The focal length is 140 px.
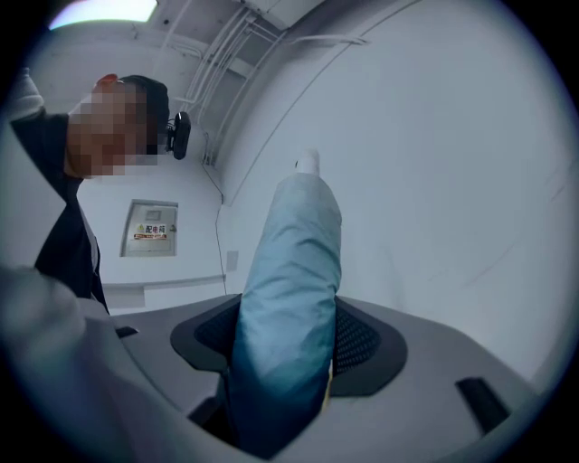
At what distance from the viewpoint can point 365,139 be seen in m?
0.428

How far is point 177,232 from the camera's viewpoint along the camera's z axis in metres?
1.009

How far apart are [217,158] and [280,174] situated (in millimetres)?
1384

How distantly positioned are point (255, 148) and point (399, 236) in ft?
3.699

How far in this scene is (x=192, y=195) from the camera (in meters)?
1.274

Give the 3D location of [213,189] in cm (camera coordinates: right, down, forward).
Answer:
(-91.9, -48.8, 150.1)

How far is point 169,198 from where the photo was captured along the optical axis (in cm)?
109.2

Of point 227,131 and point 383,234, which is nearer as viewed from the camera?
point 383,234

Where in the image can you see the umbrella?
(293, 271)

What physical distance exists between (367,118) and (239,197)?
1094mm

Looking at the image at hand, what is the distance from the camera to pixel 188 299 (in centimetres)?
82.6

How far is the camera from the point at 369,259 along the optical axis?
429 mm

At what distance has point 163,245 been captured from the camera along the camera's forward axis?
89.4 centimetres

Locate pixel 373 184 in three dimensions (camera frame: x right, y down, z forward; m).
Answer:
(0.293, -0.160, 0.422)

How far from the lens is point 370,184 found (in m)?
0.429

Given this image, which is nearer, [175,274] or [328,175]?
[328,175]

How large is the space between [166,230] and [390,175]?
61.23 inches
